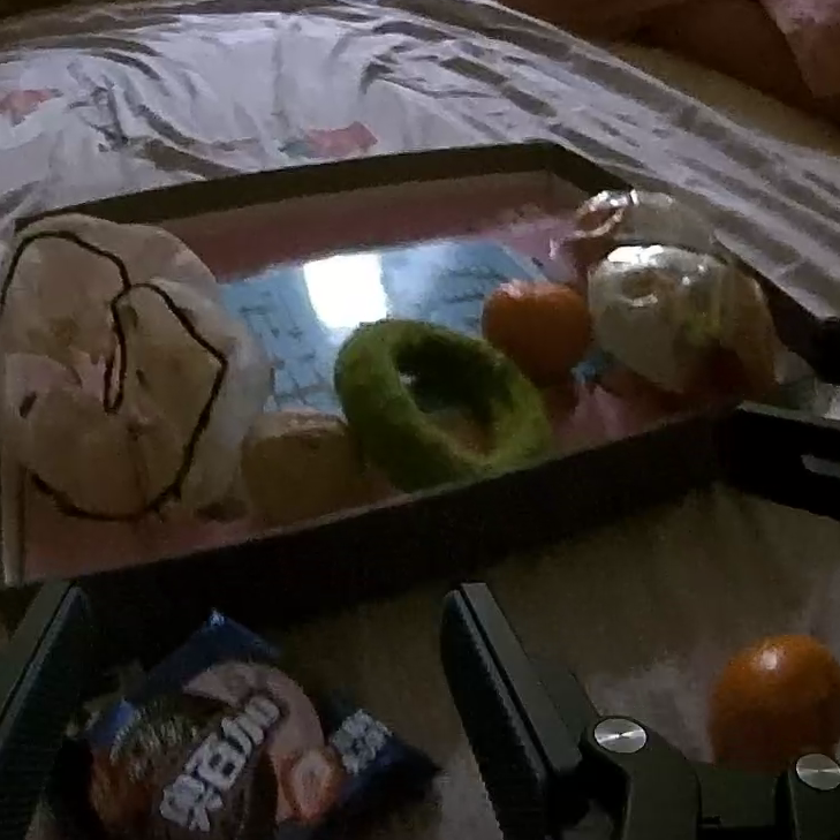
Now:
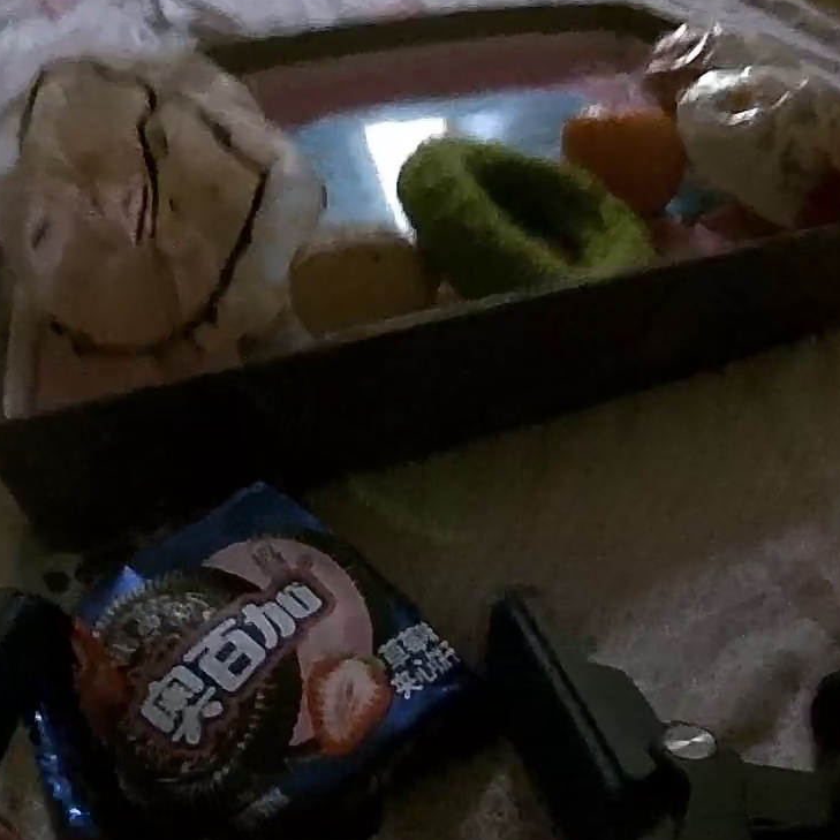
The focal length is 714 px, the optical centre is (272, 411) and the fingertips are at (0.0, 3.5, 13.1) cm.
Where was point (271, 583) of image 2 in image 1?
[238, 699]
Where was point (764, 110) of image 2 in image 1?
[664, 296]
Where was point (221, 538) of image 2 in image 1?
[194, 666]
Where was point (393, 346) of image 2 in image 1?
[326, 532]
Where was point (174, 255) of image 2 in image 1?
[144, 431]
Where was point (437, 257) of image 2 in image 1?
[365, 441]
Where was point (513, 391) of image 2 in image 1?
[424, 558]
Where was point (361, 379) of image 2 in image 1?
[300, 557]
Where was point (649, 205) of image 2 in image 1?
[557, 372]
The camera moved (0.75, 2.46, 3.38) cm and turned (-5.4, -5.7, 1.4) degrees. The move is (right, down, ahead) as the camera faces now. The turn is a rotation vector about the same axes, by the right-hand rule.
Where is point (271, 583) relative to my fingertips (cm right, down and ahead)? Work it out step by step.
In image 1: (238, 699)
Lens distortion: too large to triangulate
Estimated depth ~ 11.0 cm
Right of the camera = (x - centre x) * depth / focal length = (271 - 272) * 11.0 / 714 = 0.0 cm
Down from the camera = (y - centre y) * depth / focal length = (583 - 411) * 11.0 / 714 = 2.6 cm
From the fingertips = (right, down, depth) - fingertips = (0.0, 2.6, 11.0) - (0.0, 3.5, 13.1) = (0.0, -0.9, -2.1) cm
Between the fingers? maybe
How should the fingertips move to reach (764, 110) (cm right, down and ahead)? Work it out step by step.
In image 1: (664, 296)
Lens distortion: too large to triangulate
Estimated depth ~ 15.2 cm
Right of the camera ~ 13.9 cm
Down from the camera ~ -8.5 cm
From the fingertips = (right, down, depth) - fingertips = (13.9, -8.5, 15.2) - (0.0, 3.5, 13.1) = (13.9, -12.0, 2.1) cm
Between the fingers? no
